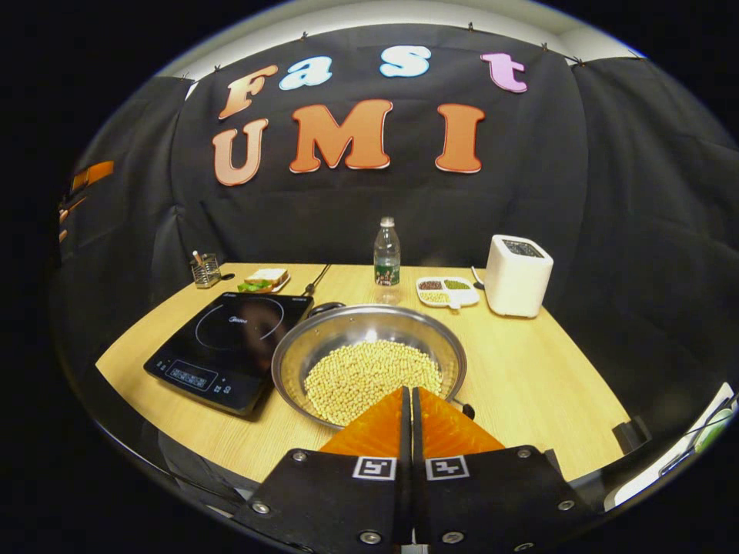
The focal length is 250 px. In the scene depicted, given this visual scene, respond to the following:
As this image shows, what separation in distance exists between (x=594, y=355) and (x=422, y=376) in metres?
0.773

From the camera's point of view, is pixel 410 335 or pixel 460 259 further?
pixel 460 259

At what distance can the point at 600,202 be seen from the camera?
55.1 cm

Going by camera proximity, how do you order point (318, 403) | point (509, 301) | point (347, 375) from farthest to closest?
point (509, 301), point (347, 375), point (318, 403)

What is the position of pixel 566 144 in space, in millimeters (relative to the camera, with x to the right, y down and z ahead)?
(707, -593, 570)

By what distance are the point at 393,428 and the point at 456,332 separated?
39.9cm

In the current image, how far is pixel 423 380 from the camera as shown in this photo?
32.2cm

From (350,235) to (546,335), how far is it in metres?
0.690

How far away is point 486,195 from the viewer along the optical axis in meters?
0.731

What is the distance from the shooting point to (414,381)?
323 millimetres

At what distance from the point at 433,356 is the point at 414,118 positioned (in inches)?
31.76

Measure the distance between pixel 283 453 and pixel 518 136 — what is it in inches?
43.29

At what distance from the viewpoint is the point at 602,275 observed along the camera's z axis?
1.863 feet

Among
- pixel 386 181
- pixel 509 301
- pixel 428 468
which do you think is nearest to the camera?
pixel 428 468

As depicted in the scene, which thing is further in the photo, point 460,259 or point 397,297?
point 460,259

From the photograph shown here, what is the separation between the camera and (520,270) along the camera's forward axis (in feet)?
1.423

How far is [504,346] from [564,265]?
2.130ft

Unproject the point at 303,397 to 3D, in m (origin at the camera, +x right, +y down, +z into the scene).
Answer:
(-0.096, 0.183, 0.292)

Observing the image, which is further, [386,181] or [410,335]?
[386,181]

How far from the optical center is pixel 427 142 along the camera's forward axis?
688 mm

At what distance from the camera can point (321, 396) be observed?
0.989 feet

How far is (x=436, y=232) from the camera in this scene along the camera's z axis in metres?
0.812

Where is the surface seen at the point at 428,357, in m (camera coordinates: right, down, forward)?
(0.091, 0.146, 0.366)
